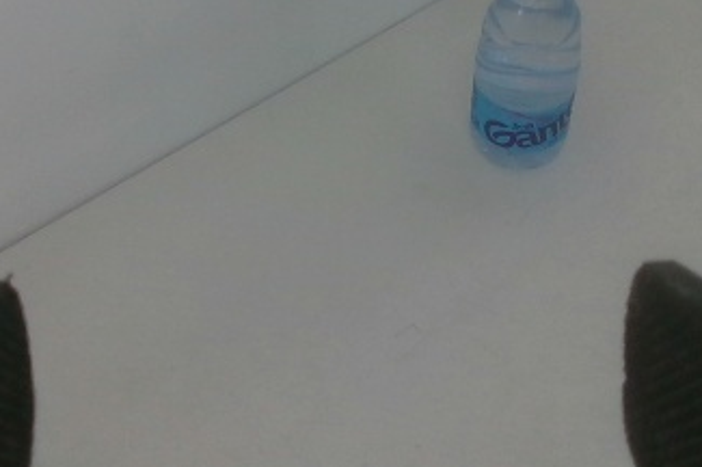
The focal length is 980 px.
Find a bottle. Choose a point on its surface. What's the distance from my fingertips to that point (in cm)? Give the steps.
Where the fingertips would meet: at (326, 349), depth ≈ 11.9 cm
Bottle: at (532, 27), depth ≈ 57.7 cm
Ahead = object depth - fingertip depth = 57.7 - 11.9 = 45.8 cm
Right of the fingertips ≈ 13.7 cm
Down from the fingertips ≈ -7.1 cm
Total distance = √(ahead² + right² + down²) = √(45.8² + 13.7² + (-7.1)²) = 48.3 cm
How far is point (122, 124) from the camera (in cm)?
67.2
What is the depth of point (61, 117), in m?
0.63
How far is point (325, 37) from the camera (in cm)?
75.1
